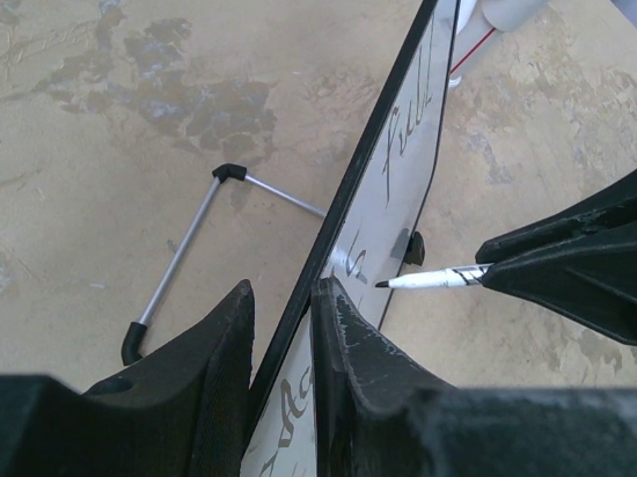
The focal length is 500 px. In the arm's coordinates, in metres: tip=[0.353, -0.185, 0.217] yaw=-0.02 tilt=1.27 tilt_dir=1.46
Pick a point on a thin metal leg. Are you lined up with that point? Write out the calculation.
Thin metal leg: at (304, 205)
Going straight down, the gripper lands at: (290, 286)
Offset right in the picture ≈ 0.062 m
Offset up in the picture ≈ 0.118 m
Picture right, in the arm's axes = (cos(yaw), sin(yaw)) = (cos(-0.02), sin(-0.02)) = (1.000, -0.020)
Picture up, in the arm's axes = (-sin(yaw), cos(yaw)) = (0.020, 1.000)
Move = offset right × picture right + offset up × picture up = 0.062 × (1.000, -0.020) + 0.118 × (0.020, 1.000) = (0.064, 0.117) m
Goal = tip + move = (0.353, -0.185) + (0.064, 0.117) = (0.417, -0.068) m
Length of the move = √(0.064² + 0.117²) = 0.133 m
Lined up (within 0.02 m)? 0.133 ≥ 0.02, so no
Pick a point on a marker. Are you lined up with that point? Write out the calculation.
Marker: at (463, 276)
Going straight down, the gripper lands at: (290, 286)
Offset right in the picture ≈ 0.104 m
Offset up in the picture ≈ 0.029 m
Picture right, in the arm's axes = (cos(yaw), sin(yaw)) = (cos(-0.02), sin(-0.02)) = (1.000, -0.020)
Picture up, in the arm's axes = (-sin(yaw), cos(yaw)) = (0.020, 1.000)
Move = offset right × picture right + offset up × picture up = 0.104 × (1.000, -0.020) + 0.029 × (0.020, 1.000) = (0.105, 0.027) m
Goal = tip + move = (0.353, -0.185) + (0.105, 0.027) = (0.458, -0.158) m
Length of the move = √(0.105² + 0.027²) = 0.108 m
Lined up (within 0.02 m)? 0.108 ≥ 0.02, so no
